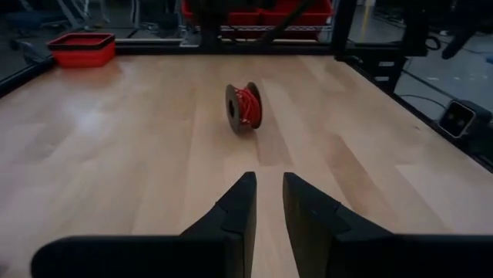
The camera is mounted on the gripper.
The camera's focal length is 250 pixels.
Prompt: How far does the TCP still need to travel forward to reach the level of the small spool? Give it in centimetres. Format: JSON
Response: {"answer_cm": 23.9}

